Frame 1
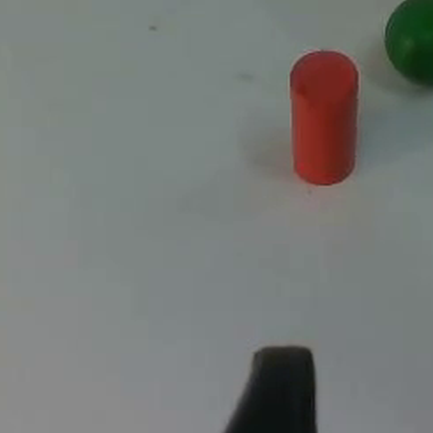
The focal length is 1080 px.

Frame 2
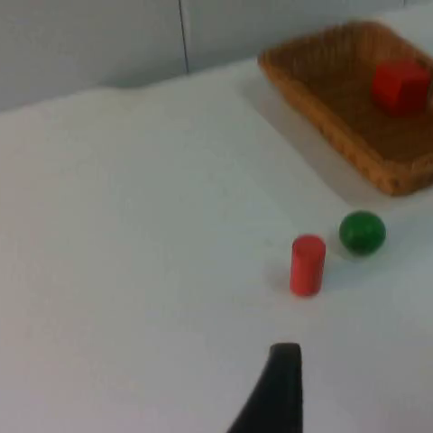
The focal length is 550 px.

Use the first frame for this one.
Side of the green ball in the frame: right.
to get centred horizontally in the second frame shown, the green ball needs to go left.
